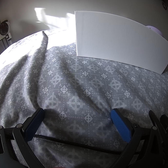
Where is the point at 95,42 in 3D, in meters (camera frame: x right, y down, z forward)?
(0.026, -0.092, 0.158)

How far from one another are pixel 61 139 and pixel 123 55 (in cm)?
20.7

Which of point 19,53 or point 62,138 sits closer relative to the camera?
point 62,138

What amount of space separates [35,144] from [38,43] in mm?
292

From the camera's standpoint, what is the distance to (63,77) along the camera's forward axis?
0.141 meters

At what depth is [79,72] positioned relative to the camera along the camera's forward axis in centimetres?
15.3

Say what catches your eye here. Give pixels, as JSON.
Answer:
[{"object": "braided black cable", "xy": [77, 144]}]

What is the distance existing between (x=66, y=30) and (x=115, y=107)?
0.396m

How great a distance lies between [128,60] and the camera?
17.6 cm

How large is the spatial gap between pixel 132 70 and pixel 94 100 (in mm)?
132

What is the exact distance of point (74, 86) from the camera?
0.432 ft

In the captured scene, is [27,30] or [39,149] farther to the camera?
[27,30]

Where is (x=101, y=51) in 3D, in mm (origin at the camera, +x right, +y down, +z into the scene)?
(41, -76, 172)

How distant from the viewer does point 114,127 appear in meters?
0.097

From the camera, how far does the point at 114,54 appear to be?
174mm

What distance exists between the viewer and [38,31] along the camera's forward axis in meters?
0.522

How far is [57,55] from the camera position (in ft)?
0.607
